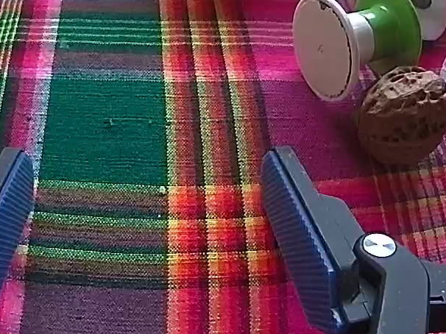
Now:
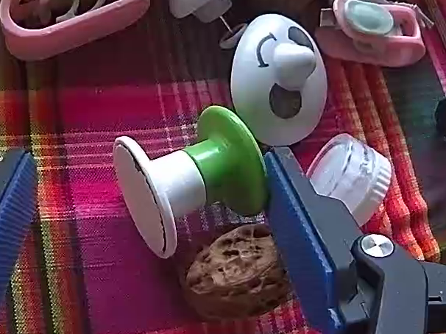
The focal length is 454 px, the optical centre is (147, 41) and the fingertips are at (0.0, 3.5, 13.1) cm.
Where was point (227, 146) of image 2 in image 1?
[388, 9]
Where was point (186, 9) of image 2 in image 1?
out of view
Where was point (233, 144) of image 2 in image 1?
[393, 7]
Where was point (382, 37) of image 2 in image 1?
out of view
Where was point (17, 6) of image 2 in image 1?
out of view
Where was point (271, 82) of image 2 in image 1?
out of view
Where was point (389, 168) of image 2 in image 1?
out of view
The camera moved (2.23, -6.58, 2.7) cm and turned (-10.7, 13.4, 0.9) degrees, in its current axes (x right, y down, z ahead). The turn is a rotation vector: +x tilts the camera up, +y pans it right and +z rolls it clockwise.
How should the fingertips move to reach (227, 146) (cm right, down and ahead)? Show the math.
Match in image 1: (388, 9)
Lens distortion: large, but it has little effect on this depth
Corrected for the turn = (388, 9) rotated by (10.7, -13.4, -0.9) degrees = (269, -75)
Disparity in y = -75 − 146 = -221 px
Pixels from centre = -75 − 41 = -116 px
Depth = (focal length × move down − pixels from centre × move ahead) ÷ disparity = (454 × (-6.58) − (-116) × 2.7) ÷ (-221) = (-2987.32 − (-313.2)) ÷ (-221) = -2674.12 ÷ (-221) = 12.1 cm
Right of the camera = (x − centre x) × depth ÷ focal length = (227 − 147) × 12.1 ÷ 454 = 2.1 cm
Down from the camera = (y − centre y) × depth ÷ focal length = (146 − 41) × 12.1 ÷ 454 = 2.8 cm
From the fingertips = (right, down, depth) − fingertips = (2.1, 2.8, 12.1) − (0.0, 3.5, 13.1) = (2.1, -0.7, -1.0) cm
If I closed now, would that point be between the fingertips? maybe
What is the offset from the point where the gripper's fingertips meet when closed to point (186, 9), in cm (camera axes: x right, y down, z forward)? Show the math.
Match in image 1: out of view, so can't triangulate
Depth ≈ 14.8 cm
Right of the camera = (x − centre x) × depth ÷ focal length = (186 − 147) × 14.8 ÷ 454 = 1.3 cm
Down from the camera = (y − centre y) × depth ÷ focal length = (9 − 41) × 14.8 ÷ 454 = -1.0 cm
From the fingertips = (right, down, depth) − fingertips = (1.3, -1.0, 14.8) − (0.0, 3.5, 13.1) = (1.3, -4.5, 1.7) cm
If I closed now, would that point be between the fingertips? no
